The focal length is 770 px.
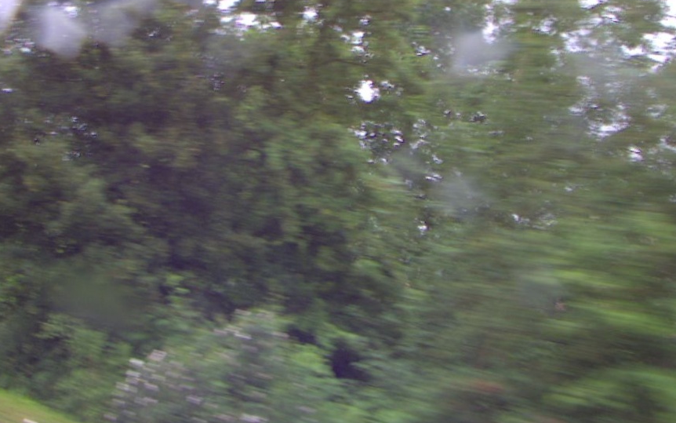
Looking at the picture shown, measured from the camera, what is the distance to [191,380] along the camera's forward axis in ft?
22.6

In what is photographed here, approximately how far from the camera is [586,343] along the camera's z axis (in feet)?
15.4

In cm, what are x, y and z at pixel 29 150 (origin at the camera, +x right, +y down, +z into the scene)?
(-356, -70, 860)

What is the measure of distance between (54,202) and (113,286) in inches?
49.1

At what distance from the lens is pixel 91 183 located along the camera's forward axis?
8.79 meters

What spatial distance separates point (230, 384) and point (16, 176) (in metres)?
4.37

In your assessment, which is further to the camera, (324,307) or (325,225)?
(325,225)

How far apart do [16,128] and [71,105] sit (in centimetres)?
106

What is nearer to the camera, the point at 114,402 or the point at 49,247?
the point at 114,402

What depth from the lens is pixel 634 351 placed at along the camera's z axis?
438 cm

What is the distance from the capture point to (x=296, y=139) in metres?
10.7

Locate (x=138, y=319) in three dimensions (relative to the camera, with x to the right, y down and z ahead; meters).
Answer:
(-2.39, 1.23, 8.97)

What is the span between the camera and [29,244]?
32.2ft

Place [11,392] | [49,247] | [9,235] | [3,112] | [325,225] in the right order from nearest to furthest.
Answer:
[3,112] → [11,392] → [49,247] → [9,235] → [325,225]

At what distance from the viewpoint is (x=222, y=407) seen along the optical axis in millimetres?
6965

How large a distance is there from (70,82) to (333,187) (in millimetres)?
3902

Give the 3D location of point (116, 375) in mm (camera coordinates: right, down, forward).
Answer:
(-2445, 1736, 8201)

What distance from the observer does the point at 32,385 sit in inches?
373

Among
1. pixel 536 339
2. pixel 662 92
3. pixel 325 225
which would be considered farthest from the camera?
pixel 325 225

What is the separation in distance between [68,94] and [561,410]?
7.91m

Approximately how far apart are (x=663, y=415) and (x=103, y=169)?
755cm

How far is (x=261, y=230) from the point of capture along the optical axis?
39.9 feet
